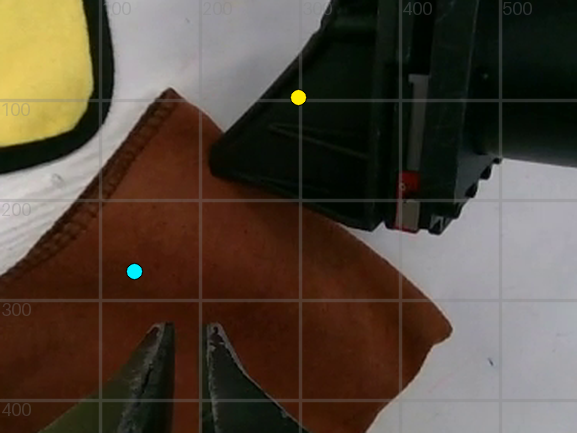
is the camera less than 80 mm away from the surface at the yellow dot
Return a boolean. False
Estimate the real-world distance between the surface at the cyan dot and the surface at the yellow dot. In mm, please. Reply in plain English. Straight-line distance, the surface at the cyan dot to the surface at the yellow dot: 88 mm.
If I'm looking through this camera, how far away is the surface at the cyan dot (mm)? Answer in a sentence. The surface at the cyan dot sits 221 mm from the camera.
